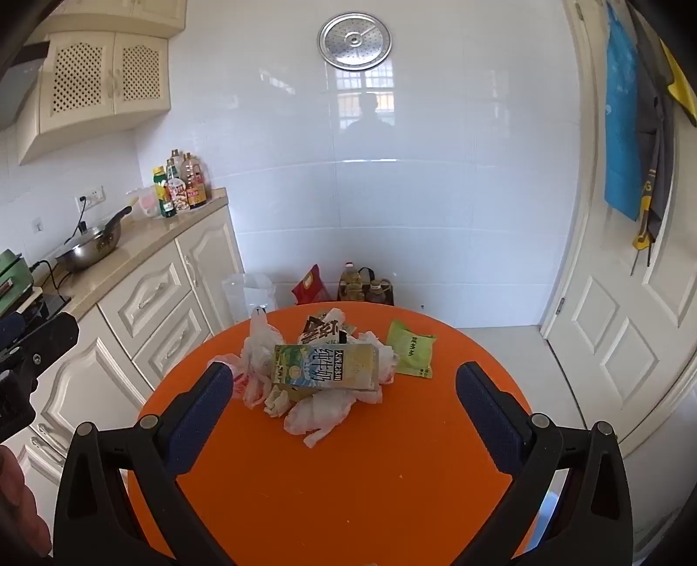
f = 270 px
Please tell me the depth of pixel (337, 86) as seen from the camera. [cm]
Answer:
I'd estimate 86.8 centimeters.
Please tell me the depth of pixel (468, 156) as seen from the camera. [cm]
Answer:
I'd estimate 95.2 centimeters.
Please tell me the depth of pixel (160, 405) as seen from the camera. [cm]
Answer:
I'd estimate 32.5 centimeters.
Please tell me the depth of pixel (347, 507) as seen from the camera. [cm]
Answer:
I'd estimate 21.0 centimeters.
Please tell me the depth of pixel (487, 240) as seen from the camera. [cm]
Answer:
I'd estimate 113.7 centimeters.
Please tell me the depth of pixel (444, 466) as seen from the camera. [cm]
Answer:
I'd estimate 23.8 centimeters.
